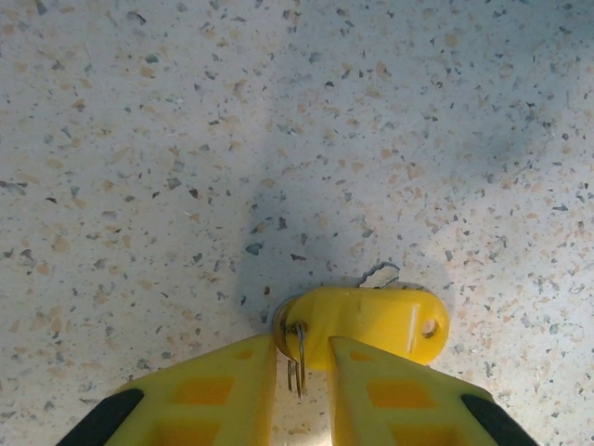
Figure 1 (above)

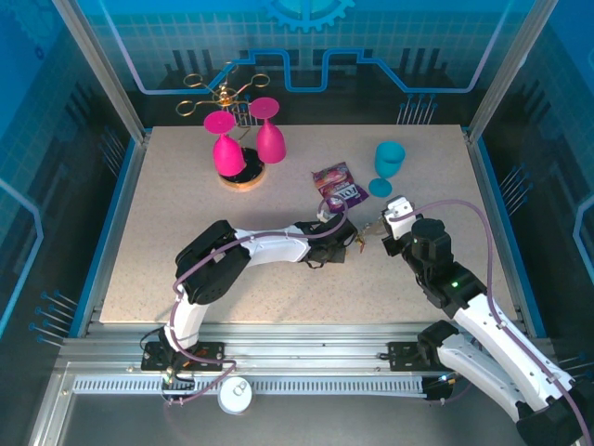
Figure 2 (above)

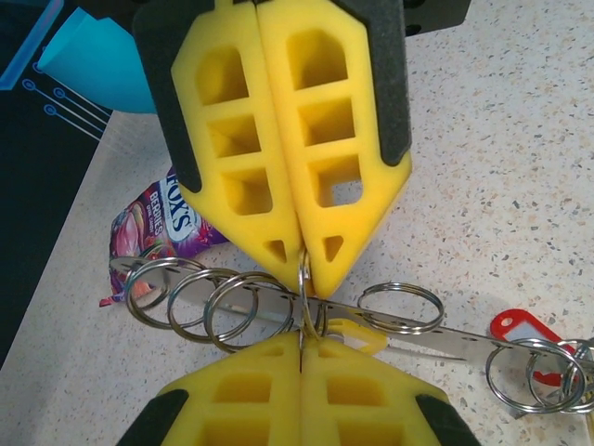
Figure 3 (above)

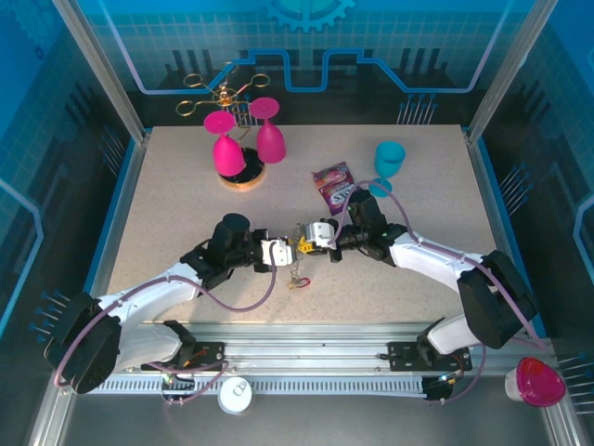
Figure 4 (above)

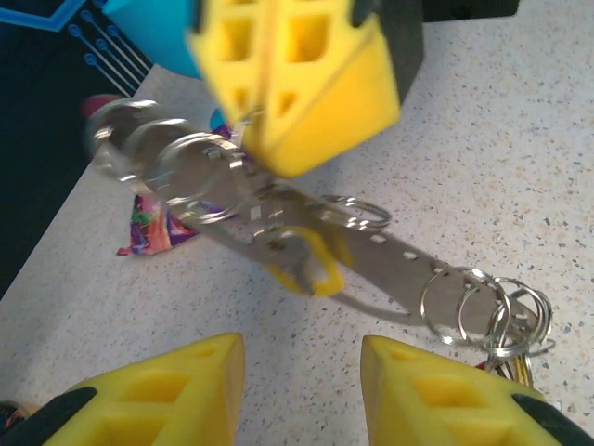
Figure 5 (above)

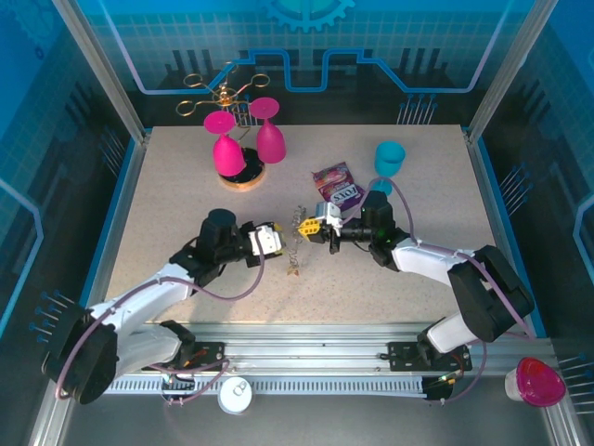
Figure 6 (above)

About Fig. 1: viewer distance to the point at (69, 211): 0.088 m.
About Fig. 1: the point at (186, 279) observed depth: 0.093 m.
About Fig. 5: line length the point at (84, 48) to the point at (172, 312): 0.492 m.
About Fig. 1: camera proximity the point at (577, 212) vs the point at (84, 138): The point at (84, 138).
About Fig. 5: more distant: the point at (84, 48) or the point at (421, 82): The point at (84, 48).
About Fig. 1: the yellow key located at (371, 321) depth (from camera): 0.098 m.
